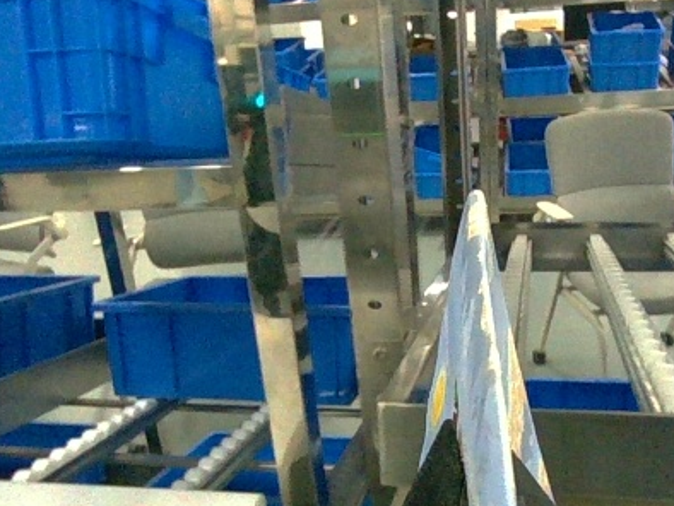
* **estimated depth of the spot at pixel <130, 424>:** 114.8 centimeters
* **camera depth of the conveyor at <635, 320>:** 79.9 centimeters
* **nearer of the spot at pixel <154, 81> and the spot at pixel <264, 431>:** The spot at pixel <154, 81>
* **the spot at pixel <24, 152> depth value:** 64.5 centimeters
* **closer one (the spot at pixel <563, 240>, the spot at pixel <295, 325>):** The spot at pixel <295, 325>
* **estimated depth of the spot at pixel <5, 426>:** 122.3 centimeters
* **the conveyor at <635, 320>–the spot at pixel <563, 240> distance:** 54.3 centimeters
